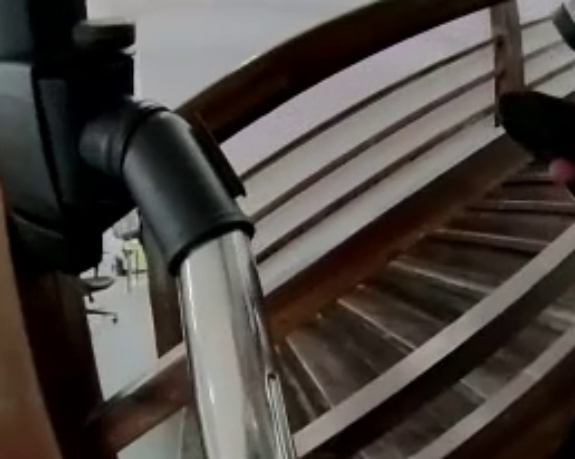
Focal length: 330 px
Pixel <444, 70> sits 1.993m from the camera.
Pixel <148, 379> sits 0.289m from the camera.
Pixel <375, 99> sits 1.914m from the camera.
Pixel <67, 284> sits 0.320m from the camera.
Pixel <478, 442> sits 0.521m from the camera.
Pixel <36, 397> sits 0.216m from the camera.
